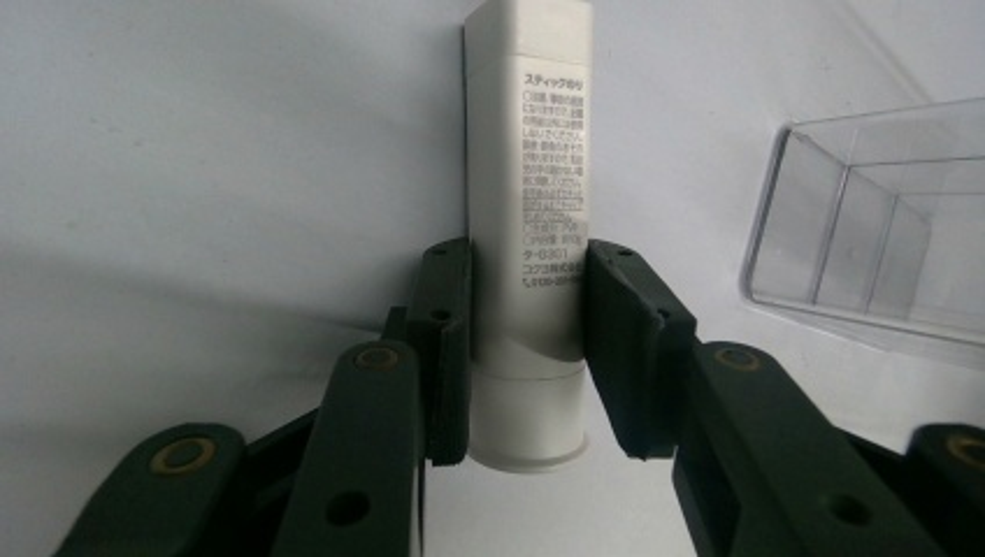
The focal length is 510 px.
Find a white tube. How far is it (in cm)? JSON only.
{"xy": [528, 38], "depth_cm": 8.6}
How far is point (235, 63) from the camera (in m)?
0.08
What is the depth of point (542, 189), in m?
0.09
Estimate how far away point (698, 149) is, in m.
0.14
